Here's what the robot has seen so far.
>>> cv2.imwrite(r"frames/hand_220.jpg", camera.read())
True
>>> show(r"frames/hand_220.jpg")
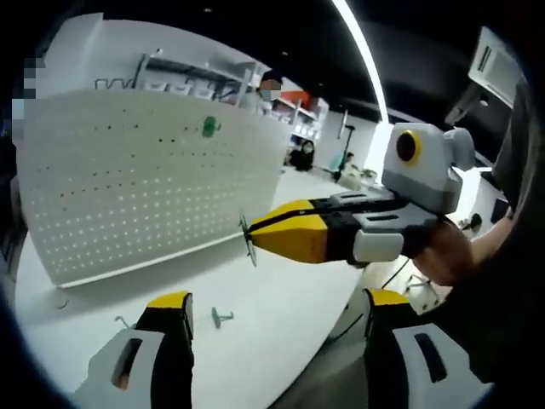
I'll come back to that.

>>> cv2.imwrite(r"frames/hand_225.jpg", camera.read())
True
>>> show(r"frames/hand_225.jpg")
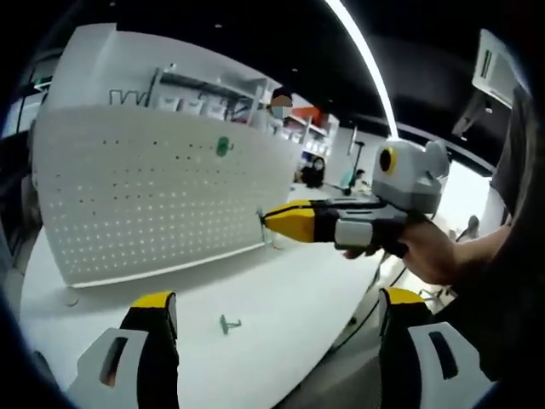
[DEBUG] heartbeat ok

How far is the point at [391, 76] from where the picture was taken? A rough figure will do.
Approximately 1944 millimeters.
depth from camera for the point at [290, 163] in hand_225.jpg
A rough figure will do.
Approximately 580 millimeters.
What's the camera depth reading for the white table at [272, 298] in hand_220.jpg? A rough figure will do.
Approximately 376 millimeters.
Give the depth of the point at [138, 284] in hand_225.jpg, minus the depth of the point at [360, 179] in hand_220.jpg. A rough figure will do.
-3007 millimeters.
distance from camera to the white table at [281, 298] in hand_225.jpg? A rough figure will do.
Approximately 417 millimeters.
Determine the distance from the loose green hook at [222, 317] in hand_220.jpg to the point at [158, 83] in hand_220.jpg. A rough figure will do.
Approximately 2200 millimeters.
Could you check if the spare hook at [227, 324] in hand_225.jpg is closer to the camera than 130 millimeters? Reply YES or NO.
NO.
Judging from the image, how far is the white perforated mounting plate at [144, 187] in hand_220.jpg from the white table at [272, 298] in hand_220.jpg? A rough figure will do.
Approximately 358 millimeters.
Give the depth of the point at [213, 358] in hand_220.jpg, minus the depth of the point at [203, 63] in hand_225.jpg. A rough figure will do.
-1787 millimeters.
